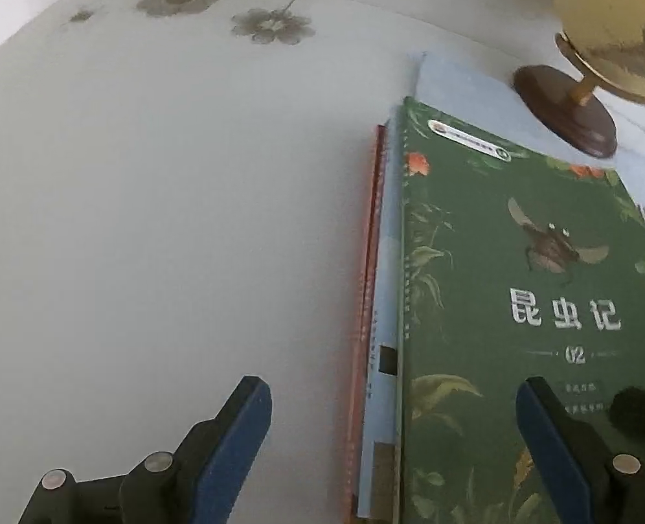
The distance between the camera and the worktop at (105, 234) comes out to 18 centimeters.
The depth of the spot at (495, 177) is 20 centimeters.
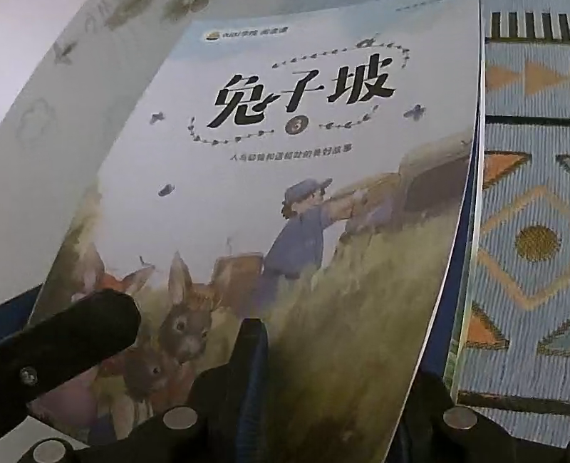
The distance between the camera and the spot at (128, 322) comes out to 12 centimeters.
The depth of the spot at (149, 286) is 16 centimeters.
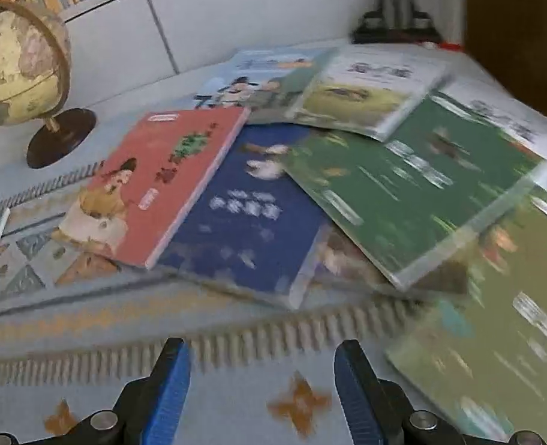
The distance between the camera and the spot at (165, 325) comes out to 28 centimeters.
The depth of the spot at (100, 287) is 32 centimeters.
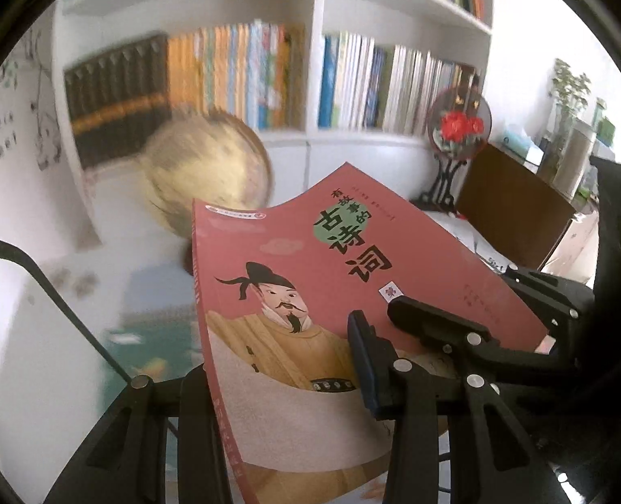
The distance between the camera and the red book at (309, 308) comes out to 13 centimeters.
The depth of the spot at (384, 120) is 52 centimeters.
